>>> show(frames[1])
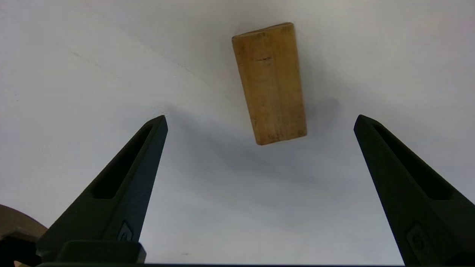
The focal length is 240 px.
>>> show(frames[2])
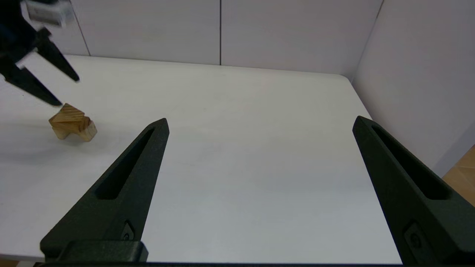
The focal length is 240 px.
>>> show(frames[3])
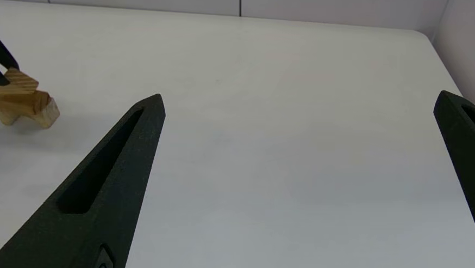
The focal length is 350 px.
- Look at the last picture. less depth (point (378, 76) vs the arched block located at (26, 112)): The arched block located at (26, 112).
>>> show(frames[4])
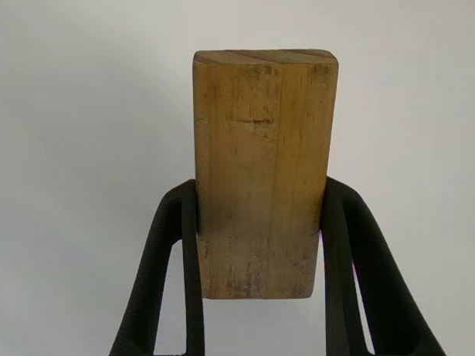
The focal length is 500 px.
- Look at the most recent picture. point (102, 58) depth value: 10.2 inches.
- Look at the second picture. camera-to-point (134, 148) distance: 3.9 inches.
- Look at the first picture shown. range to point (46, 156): 6.3 inches.
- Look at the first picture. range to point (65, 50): 5.1 inches.
